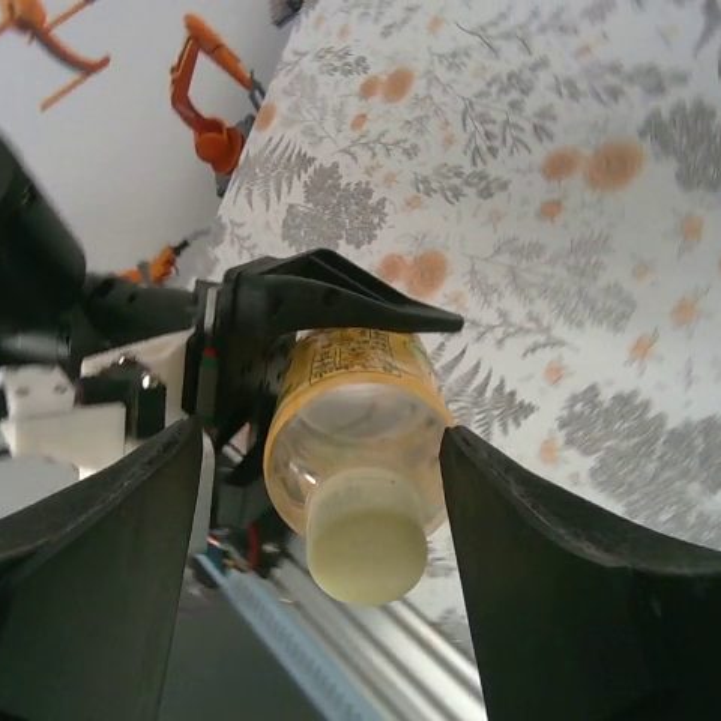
Q: Left of the end effector or right of it, where's the pale yellow cap at x=365, y=550?
A: right
